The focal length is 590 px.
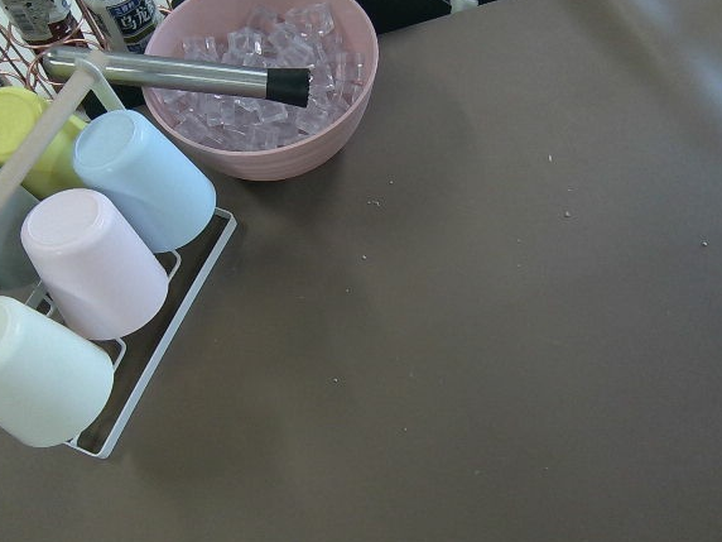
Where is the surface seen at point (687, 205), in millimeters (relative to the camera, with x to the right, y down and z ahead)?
(280, -56, 511)

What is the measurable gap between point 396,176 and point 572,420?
0.838 feet

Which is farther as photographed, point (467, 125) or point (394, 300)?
point (467, 125)

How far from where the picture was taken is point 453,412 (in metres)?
0.45

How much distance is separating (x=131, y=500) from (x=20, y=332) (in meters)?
0.18

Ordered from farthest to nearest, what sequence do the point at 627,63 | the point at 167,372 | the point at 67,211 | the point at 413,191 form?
the point at 627,63 → the point at 413,191 → the point at 167,372 → the point at 67,211

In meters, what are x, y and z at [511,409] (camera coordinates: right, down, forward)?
(0.114, 0.105, 0.445)

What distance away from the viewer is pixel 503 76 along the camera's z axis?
58.5 cm

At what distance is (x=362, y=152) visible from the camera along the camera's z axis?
556 mm

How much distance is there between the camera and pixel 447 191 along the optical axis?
0.53 metres

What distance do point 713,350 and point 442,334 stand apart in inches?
8.14

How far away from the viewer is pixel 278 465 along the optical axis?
437mm

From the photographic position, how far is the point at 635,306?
47.5 centimetres

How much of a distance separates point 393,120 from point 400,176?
0.07 m

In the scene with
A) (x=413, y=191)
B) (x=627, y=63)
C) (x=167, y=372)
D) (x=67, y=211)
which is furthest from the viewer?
(x=627, y=63)

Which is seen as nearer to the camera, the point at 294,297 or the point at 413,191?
the point at 294,297

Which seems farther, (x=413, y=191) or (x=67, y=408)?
(x=413, y=191)

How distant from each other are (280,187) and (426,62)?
0.20m

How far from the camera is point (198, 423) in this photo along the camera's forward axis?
454mm

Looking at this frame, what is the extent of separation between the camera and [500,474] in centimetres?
42.6

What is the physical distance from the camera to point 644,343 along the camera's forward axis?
46.2 centimetres

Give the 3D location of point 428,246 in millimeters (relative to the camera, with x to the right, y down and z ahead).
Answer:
(58, -21, 509)

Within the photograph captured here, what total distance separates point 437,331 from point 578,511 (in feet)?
0.53
